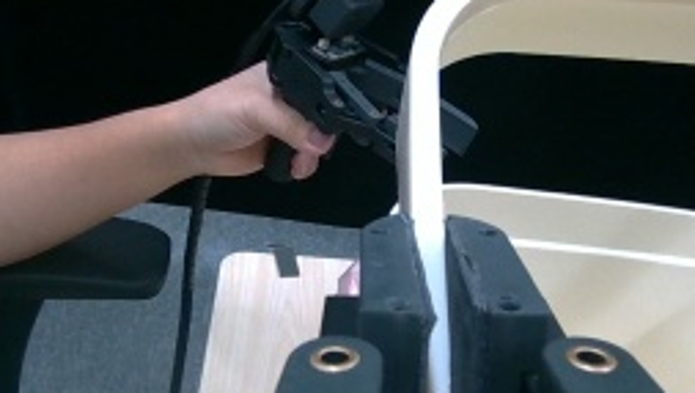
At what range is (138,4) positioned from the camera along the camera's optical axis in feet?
4.100

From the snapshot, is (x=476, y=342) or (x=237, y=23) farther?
(x=237, y=23)

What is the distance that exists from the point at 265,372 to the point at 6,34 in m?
1.118

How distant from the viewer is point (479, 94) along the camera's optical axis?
1.373m

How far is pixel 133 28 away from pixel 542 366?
1.346m

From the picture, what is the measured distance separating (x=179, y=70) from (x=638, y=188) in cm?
116.6

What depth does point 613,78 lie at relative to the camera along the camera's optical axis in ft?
4.420

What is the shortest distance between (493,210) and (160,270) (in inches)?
14.17

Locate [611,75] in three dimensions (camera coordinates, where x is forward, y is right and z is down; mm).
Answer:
(1345, 602, -275)

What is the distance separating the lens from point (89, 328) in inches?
51.63

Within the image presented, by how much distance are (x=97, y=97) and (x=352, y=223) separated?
65.8 cm

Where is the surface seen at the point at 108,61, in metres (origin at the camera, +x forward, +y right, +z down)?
(1.316, -0.510, -0.287)

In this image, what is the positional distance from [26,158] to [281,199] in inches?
42.06

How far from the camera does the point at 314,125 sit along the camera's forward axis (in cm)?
36.5

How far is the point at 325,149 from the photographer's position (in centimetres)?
37.7

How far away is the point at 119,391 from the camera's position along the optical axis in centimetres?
118.6

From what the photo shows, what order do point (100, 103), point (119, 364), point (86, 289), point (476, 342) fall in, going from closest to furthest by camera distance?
point (476, 342) < point (86, 289) < point (119, 364) < point (100, 103)

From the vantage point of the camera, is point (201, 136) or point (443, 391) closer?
point (443, 391)

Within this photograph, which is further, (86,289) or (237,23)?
(237,23)

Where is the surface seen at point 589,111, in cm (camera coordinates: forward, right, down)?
(139.3, 57.2, -20.1)

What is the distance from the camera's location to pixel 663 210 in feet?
0.745

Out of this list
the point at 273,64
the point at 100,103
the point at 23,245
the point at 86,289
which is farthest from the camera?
the point at 100,103

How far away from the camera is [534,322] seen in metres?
0.073
